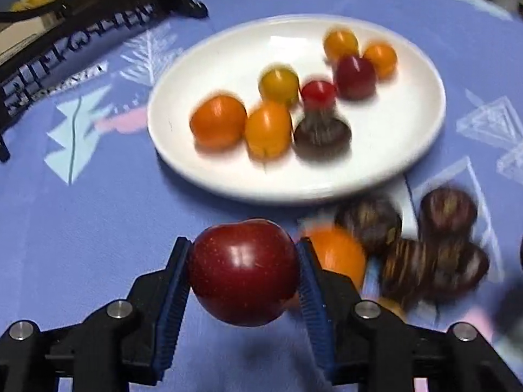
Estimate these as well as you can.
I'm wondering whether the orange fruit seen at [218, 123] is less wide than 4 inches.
Yes
